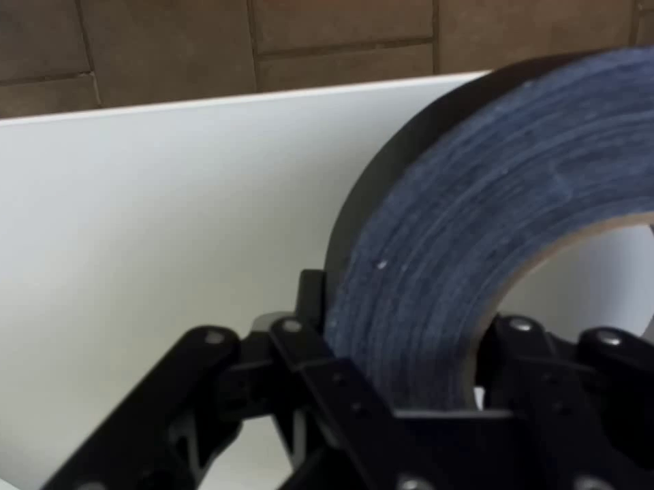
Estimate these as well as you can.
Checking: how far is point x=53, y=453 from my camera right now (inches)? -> 10.4 inches.
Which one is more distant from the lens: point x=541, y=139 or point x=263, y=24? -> Point x=263, y=24.
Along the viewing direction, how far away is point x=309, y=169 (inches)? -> 8.2 inches.
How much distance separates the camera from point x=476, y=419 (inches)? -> 3.8 inches.
